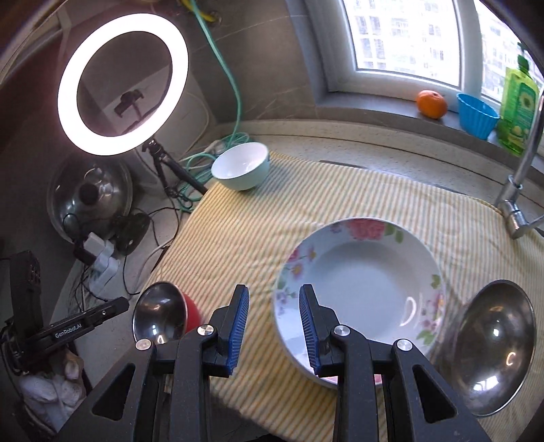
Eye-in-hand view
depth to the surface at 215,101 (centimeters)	54.5
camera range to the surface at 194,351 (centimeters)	6.4
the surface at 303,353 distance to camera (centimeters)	17.3
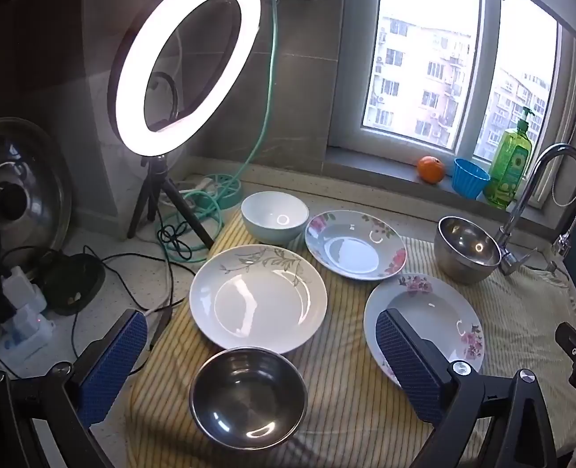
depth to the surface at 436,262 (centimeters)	47.2
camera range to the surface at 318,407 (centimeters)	26.4
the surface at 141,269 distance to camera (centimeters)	42.6
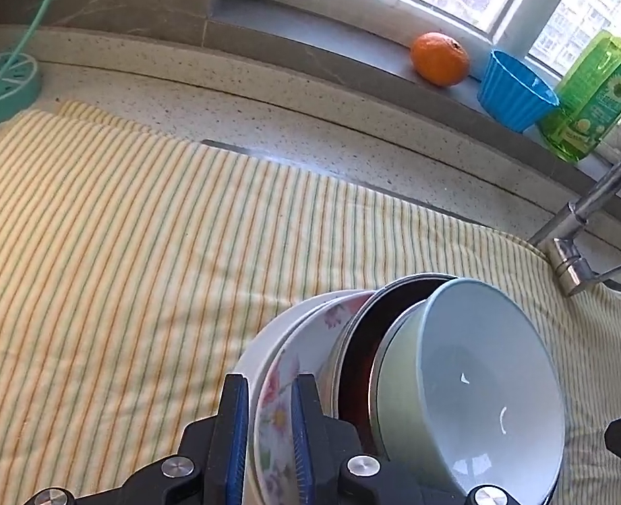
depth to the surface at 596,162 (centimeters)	58.8
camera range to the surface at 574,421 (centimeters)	32.0
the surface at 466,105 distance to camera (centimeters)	47.8
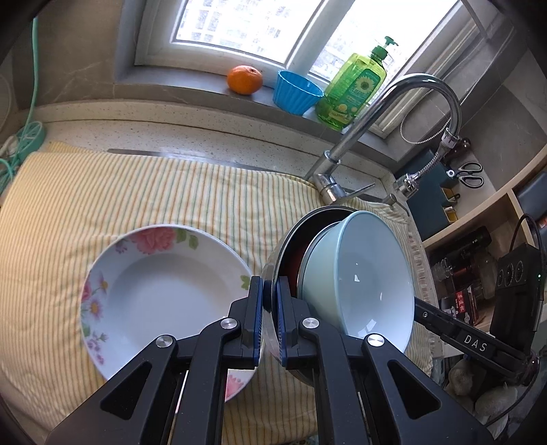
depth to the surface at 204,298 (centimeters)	20.1
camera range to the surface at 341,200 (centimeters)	35.6
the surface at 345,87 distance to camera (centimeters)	37.2
